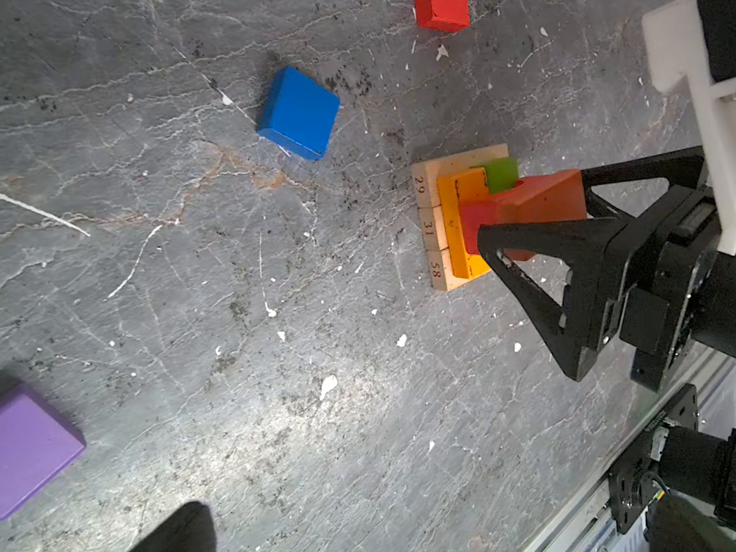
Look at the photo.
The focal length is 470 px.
Input: The blue wooden cube at (302, 105) less wide than 3 in? (Y/N)
Output: Y
Input: The purple cube at (7, 453) to the blue wooden cube at (302, 105), how far? Roughly is fine.
Output: 7 in
Input: Which is further into the scene, the blue wooden cube at (302, 105) or the purple cube at (7, 453)?
Output: the blue wooden cube
